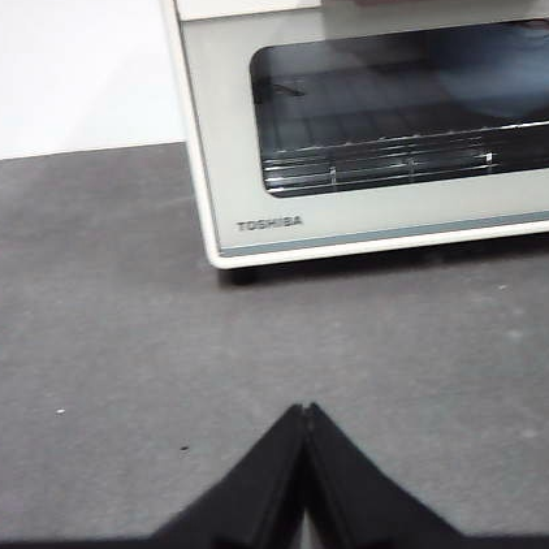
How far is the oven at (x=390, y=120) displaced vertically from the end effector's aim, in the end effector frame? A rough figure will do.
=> 0.05 metres up.
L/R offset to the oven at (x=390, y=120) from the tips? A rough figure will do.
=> 0.05 metres right.
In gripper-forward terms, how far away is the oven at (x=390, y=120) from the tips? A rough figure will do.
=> 0.26 metres.
